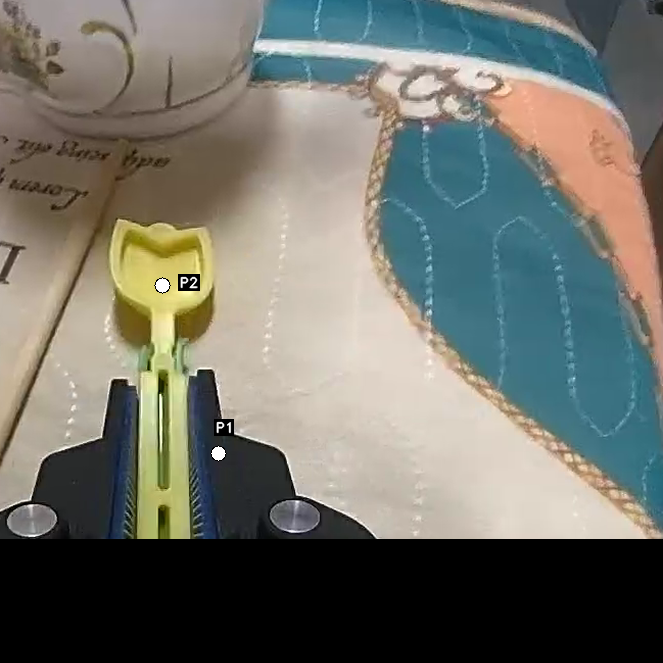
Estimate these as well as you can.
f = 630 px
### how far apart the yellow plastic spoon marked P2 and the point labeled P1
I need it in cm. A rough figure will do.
approximately 6 cm

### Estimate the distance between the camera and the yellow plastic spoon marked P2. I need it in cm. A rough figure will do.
approximately 14 cm

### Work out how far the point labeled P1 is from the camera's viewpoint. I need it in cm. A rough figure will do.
approximately 9 cm

